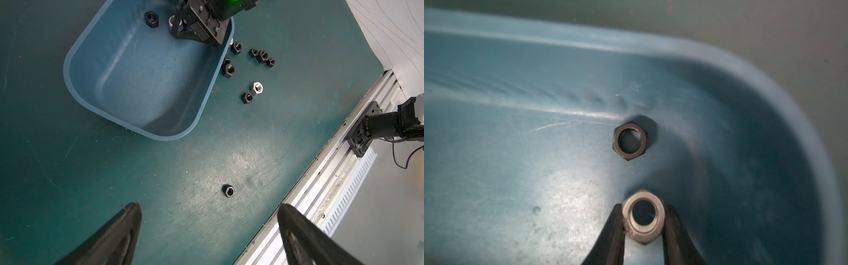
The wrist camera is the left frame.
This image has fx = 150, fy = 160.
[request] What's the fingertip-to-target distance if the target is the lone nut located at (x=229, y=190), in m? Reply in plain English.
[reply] Measured from the fingertips, the lone nut located at (x=229, y=190) is 0.190 metres away.
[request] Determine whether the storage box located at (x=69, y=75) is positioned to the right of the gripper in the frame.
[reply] Nope
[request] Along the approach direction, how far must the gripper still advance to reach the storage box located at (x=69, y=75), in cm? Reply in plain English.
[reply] To be level with the storage box located at (x=69, y=75), the gripper must still advance 10.6 centimetres.
